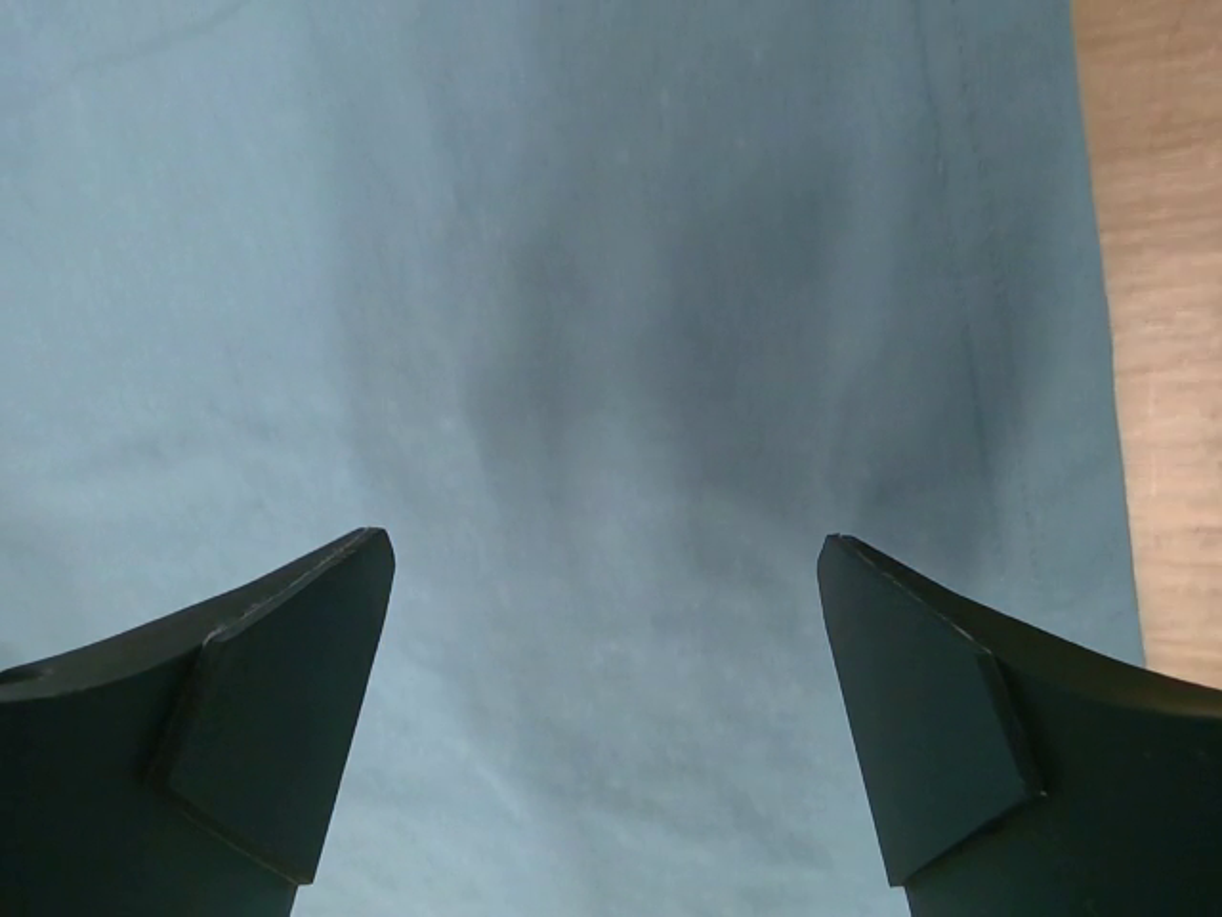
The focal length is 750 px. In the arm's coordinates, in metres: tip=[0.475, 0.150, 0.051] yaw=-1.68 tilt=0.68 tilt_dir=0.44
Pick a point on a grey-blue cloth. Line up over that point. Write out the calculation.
Grey-blue cloth: pixel (621, 300)
Spot straight below the gripper: (651, 498)
Error right in the picture: about -0.007 m
Error up in the picture: about 0.046 m
Picture right, in the arm's axes = (cos(yaw), sin(yaw)) = (cos(-1.68), sin(-1.68)) = (-0.109, -0.994)
Picture up, in the arm's axes = (-sin(yaw), cos(yaw)) = (0.994, -0.109)
Move = error right * picture right + error up * picture up = -0.007 * (-0.109, -0.994) + 0.046 * (0.994, -0.109) = (0.046, 0.002) m
New position = tip + move = (0.475, 0.150) + (0.046, 0.002) = (0.521, 0.152) m
Distance to move = sqrt(0.046^2 + 0.002^2) = 0.046 m
Lined up to begin with (within 0.02 m)? 0.046 >= 0.02, so no
